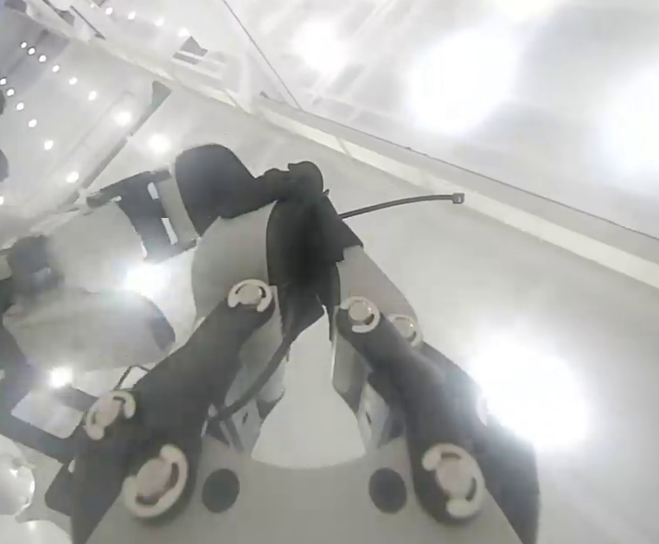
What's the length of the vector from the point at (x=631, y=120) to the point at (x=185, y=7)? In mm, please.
5639 millimeters
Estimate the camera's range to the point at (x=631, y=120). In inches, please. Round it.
143 inches
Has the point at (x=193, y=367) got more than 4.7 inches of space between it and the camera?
no
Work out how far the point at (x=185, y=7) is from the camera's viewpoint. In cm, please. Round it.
492 centimeters
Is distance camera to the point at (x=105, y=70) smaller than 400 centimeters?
no
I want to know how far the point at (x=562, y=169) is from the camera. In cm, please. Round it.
404 centimeters
